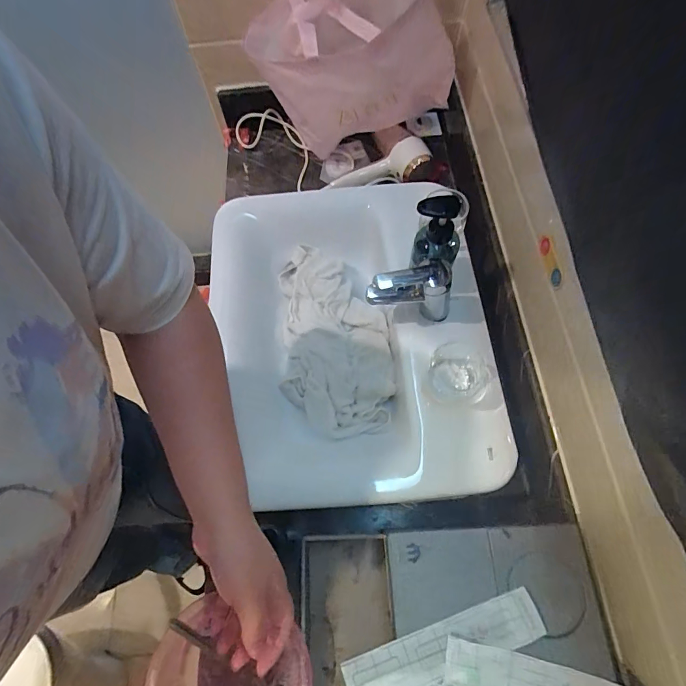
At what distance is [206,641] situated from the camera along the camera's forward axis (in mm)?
512

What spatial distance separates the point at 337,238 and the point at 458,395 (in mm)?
369

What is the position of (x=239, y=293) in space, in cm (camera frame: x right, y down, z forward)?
(-19.5, -9.3, 74.5)

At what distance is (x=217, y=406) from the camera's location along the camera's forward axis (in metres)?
0.395

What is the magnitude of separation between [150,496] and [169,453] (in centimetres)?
28.6

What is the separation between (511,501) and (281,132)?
2.979 ft

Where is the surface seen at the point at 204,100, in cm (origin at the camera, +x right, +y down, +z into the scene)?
(-30.3, -52.8, 86.6)

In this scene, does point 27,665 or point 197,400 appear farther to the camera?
point 27,665

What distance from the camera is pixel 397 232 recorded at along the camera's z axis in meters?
0.751

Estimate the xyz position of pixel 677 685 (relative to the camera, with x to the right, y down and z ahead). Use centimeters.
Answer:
(31.2, 32.0, 37.5)

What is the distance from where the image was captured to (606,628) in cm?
44.4

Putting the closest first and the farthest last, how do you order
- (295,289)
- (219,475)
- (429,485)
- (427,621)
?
(219,475), (427,621), (429,485), (295,289)

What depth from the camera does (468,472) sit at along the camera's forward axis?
21.44 inches

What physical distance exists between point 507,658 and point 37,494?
48.1 centimetres

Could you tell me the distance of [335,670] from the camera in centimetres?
53.4

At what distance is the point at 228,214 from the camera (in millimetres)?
724

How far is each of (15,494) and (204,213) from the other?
88.7 centimetres

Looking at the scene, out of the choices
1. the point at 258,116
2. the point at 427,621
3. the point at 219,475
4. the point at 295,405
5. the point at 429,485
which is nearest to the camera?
the point at 219,475

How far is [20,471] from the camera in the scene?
0.211 meters

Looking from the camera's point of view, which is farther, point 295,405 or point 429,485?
point 295,405

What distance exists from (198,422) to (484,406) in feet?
1.279

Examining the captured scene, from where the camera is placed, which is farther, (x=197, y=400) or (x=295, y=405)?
(x=295, y=405)

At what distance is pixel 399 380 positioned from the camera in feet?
2.138
